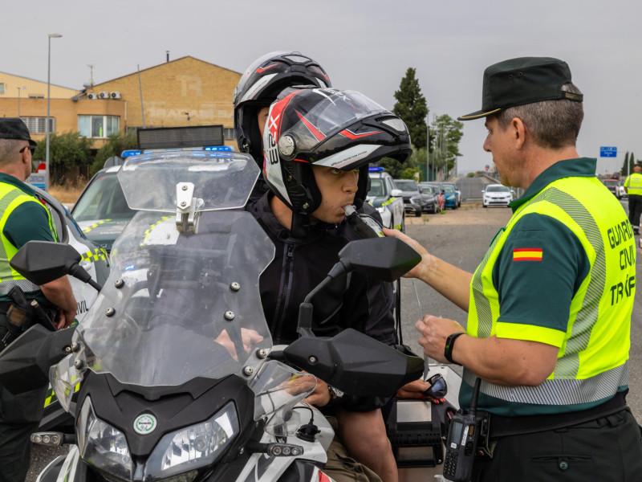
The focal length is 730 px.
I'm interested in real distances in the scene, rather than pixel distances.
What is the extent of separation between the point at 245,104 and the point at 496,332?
80.5 inches

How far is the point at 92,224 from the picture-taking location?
9695 mm

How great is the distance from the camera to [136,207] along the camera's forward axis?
2.11 meters

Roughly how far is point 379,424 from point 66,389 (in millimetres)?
1171

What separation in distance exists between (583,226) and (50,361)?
5.37ft

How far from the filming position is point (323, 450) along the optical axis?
2082mm

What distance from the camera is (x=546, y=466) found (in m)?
2.37

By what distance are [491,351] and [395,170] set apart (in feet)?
215

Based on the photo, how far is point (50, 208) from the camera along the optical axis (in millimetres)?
5062

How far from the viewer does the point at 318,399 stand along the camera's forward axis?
7.95ft

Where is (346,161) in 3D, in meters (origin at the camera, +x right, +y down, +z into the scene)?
(0.08, -0.25, 2.32)

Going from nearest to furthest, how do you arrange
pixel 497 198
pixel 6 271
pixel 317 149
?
pixel 317 149
pixel 6 271
pixel 497 198

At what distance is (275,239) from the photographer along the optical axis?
104 inches

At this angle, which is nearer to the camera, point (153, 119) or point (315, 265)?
point (315, 265)

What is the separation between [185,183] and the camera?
2.04 m

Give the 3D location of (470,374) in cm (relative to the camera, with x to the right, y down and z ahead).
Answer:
(53, 47, 259)

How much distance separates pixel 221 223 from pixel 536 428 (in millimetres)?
1236

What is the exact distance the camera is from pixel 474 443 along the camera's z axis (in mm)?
2504

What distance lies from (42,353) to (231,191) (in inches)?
27.5

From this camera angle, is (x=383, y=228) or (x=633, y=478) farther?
(x=383, y=228)

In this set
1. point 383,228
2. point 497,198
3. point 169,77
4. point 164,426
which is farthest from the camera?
point 169,77

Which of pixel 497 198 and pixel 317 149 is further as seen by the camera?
pixel 497 198

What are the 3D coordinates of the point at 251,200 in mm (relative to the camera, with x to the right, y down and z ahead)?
(-289, -168, 3039)
